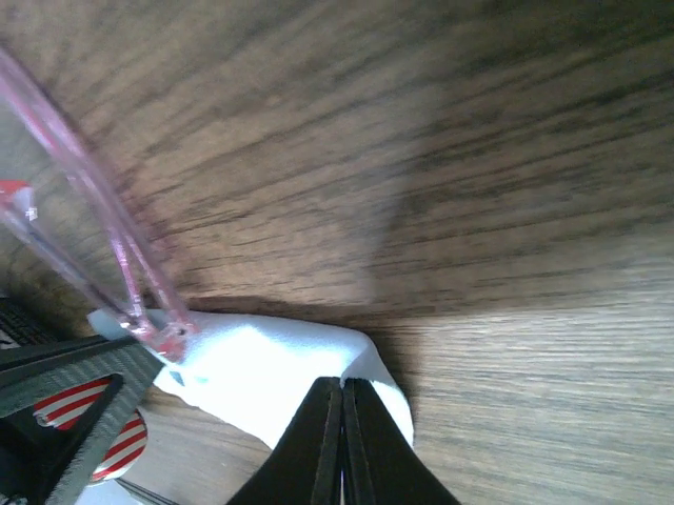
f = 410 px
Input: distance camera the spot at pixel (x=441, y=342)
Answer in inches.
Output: About 3.8 inches from the camera.
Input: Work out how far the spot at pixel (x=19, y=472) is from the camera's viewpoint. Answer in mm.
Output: 145 millimeters or so.
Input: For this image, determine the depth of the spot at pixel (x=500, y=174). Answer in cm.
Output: The depth is 6.6 centimeters.
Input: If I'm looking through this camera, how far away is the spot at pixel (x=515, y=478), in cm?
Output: The depth is 11.8 centimeters.
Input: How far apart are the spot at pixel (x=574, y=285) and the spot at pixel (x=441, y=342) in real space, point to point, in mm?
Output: I get 34 millimeters.
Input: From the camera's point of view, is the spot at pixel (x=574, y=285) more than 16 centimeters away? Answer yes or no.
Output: No
